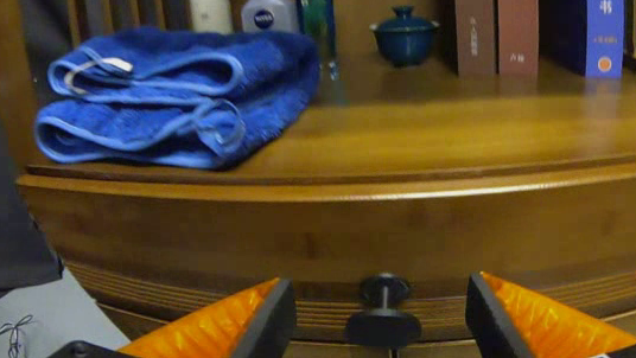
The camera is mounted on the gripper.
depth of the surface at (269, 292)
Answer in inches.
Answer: About 5.5 inches.
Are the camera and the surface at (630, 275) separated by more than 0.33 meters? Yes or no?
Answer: No
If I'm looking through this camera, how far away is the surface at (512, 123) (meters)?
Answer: The camera is 0.208 meters from the surface at (512, 123).
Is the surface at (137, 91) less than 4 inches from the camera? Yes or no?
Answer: No
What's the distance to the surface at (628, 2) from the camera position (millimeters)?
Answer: The camera is 257 millimeters from the surface at (628, 2).
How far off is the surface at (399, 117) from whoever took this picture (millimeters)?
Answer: Close to 242 millimeters.
